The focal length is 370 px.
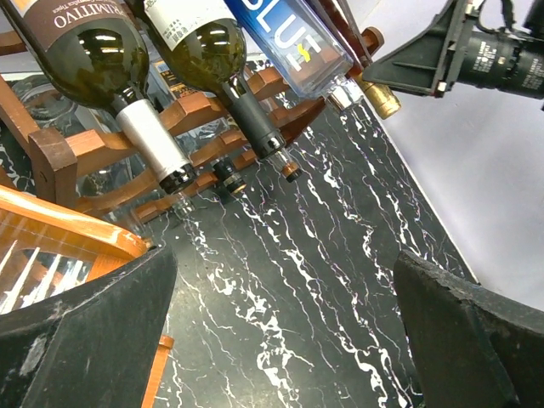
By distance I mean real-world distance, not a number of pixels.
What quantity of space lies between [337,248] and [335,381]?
0.216 metres

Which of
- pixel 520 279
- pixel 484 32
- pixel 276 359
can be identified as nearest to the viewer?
pixel 484 32

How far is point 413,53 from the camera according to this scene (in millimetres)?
389

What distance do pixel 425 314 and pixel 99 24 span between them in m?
0.268

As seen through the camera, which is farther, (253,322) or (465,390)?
(253,322)

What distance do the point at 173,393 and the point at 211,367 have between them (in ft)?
0.175

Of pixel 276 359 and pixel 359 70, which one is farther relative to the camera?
pixel 276 359

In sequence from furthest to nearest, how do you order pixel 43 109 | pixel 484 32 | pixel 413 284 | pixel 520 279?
pixel 520 279
pixel 43 109
pixel 484 32
pixel 413 284

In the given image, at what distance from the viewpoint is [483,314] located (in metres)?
0.077

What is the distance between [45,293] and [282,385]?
40.0cm

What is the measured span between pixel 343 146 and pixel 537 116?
1.189ft

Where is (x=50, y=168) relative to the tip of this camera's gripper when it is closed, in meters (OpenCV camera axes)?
(-0.143, -0.041, 0.085)

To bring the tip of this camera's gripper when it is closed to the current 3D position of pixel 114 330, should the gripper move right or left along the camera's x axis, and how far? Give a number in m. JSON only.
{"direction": "left", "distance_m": 0.046}

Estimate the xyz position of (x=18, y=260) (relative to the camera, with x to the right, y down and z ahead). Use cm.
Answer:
(-12.6, 2.8, 18.6)

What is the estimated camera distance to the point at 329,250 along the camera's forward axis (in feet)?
2.096

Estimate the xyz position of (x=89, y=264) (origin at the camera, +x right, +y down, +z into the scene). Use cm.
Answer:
(-9.6, 3.2, 19.7)

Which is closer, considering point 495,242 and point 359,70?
point 359,70

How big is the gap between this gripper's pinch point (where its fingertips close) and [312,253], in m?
0.479

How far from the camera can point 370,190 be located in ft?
2.463

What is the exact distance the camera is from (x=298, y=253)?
0.608 m

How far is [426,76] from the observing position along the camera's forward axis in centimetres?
39.0

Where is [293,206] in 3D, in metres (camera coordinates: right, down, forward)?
(0.038, 0.005, 0.643)

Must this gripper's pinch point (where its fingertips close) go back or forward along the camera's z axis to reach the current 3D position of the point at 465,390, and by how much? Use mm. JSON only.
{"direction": "back", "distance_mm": 65}

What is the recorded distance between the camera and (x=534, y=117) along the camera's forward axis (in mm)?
660

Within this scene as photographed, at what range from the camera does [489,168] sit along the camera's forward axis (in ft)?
2.452

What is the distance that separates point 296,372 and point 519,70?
0.468 meters

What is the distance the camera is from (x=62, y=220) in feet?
0.591
